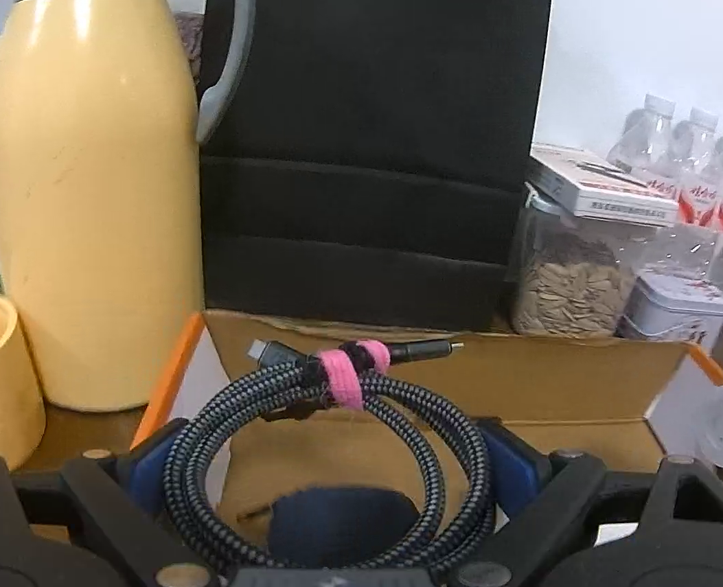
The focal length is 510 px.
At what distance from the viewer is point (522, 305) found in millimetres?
422

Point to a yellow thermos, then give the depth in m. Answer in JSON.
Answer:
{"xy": [91, 186], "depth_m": 0.235}

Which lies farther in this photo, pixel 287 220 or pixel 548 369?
pixel 287 220

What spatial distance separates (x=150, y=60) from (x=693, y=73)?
0.521 metres

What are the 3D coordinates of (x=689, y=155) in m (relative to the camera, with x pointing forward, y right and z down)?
(0.444, 0.345, -0.145)

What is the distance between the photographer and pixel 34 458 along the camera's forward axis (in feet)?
0.805

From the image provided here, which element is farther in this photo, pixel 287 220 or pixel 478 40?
pixel 287 220

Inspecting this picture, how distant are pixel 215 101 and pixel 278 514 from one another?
0.699 ft

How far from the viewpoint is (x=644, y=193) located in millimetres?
344

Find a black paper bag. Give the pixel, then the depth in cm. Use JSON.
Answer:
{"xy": [373, 117], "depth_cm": 36.3}

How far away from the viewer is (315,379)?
0.496 feet

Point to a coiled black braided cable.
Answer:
(228, 426)

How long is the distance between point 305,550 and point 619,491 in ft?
0.493

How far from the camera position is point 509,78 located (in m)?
0.338

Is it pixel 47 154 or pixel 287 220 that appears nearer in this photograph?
pixel 47 154

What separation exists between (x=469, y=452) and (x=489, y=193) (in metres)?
0.285

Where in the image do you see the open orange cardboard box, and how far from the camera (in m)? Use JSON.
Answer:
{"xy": [702, 371], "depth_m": 0.286}

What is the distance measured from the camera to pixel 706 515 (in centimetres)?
7.4

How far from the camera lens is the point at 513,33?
0.322 metres

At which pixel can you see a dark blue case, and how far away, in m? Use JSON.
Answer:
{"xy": [338, 519], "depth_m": 0.212}

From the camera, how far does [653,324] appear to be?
41.1 centimetres

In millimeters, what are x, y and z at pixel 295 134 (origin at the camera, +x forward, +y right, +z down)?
(371, -49, -119)
